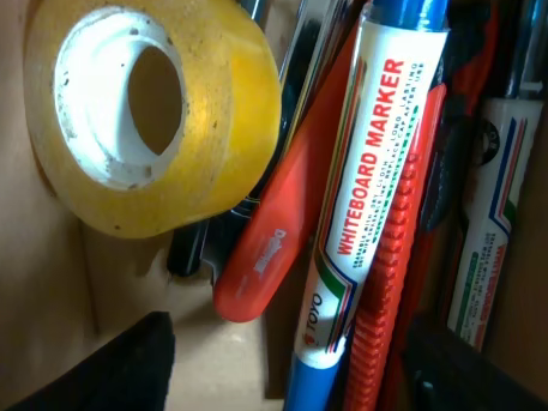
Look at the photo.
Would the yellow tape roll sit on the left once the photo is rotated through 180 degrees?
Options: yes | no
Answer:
no
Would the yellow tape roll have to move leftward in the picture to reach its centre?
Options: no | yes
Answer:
no
